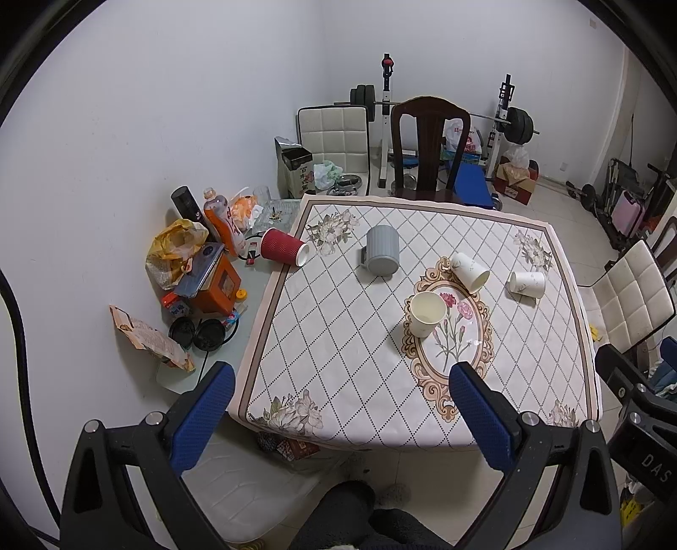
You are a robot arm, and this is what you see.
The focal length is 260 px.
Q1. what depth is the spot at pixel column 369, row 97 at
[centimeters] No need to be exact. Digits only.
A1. 159

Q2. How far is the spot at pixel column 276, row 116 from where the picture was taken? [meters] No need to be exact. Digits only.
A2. 1.05

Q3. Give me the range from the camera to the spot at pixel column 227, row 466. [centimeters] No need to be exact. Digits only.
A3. 52

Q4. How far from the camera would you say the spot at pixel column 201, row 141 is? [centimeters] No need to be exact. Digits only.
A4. 62

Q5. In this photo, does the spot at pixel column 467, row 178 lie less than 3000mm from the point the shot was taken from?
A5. yep

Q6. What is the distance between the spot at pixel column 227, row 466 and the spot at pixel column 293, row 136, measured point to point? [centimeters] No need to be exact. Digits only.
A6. 156

